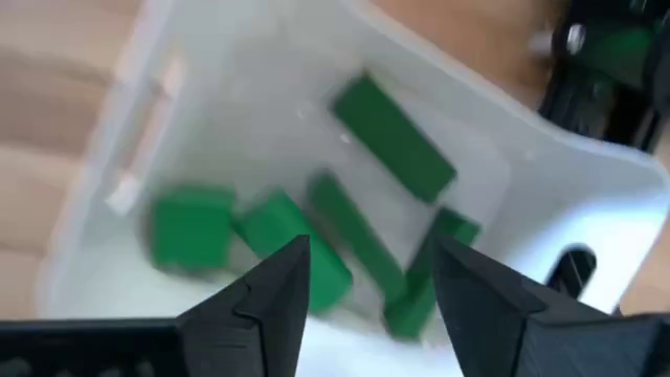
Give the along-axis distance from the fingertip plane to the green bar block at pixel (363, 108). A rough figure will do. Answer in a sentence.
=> The forward offset of the green bar block at pixel (363, 108) from the gripper's fingertips along the gripper's pointing direction is 87 mm.
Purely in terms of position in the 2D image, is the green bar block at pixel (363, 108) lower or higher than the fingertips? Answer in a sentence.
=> In the 2D image, the green bar block at pixel (363, 108) appears higher than the fingertips.
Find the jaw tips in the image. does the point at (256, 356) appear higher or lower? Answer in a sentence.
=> In the image, the point at (256, 356) appears lower than the jaw tips.
